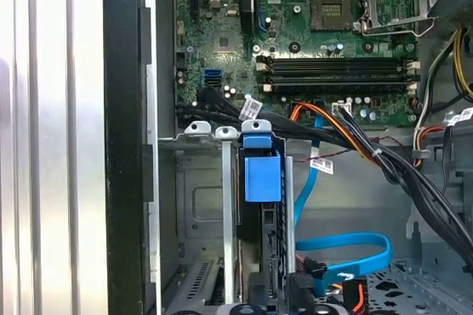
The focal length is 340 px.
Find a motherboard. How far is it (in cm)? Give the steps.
Location: (270, 26)
Edges: (176, 39), (415, 39)
Size in pixels = 415 - 176 = 239 px
Actual size ~ 24.2 cm
Depth = focal length * actual size / size in pixels = 340 * 24.2 / 239 = 34.4 cm
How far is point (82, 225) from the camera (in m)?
0.35
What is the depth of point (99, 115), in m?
0.35
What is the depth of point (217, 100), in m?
0.28
